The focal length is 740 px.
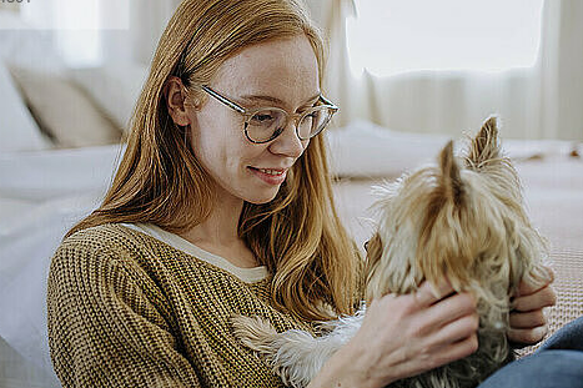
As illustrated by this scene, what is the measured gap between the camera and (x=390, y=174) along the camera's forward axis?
7.58 ft

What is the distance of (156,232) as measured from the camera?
1.09 metres

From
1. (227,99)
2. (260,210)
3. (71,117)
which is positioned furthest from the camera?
(71,117)

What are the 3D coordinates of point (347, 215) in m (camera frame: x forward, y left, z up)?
(1.72, -0.13, -0.05)

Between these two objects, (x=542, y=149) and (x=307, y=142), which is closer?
(x=307, y=142)

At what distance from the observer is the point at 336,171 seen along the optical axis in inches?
81.0

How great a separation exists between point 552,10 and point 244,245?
394cm

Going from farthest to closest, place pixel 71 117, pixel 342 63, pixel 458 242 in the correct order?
pixel 342 63, pixel 71 117, pixel 458 242

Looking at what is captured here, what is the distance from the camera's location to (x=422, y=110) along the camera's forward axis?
4895 millimetres

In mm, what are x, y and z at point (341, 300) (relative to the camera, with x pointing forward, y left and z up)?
(1206, -82, -173)

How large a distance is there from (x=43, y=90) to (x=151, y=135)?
5.28 ft

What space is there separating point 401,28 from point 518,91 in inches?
34.0

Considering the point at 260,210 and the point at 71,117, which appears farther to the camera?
the point at 71,117

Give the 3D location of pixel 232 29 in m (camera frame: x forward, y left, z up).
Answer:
(1.06, 0.08, 0.24)

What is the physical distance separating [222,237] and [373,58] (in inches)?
152

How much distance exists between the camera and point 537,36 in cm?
463

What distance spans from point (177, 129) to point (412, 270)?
51 centimetres

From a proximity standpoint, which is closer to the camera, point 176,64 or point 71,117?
point 176,64

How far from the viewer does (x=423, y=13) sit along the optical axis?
4.68 metres

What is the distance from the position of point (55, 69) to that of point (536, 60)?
3112mm

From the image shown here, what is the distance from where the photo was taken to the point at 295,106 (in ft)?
3.52

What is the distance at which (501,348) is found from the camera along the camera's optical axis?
86 cm

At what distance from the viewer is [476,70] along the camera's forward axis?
473 cm
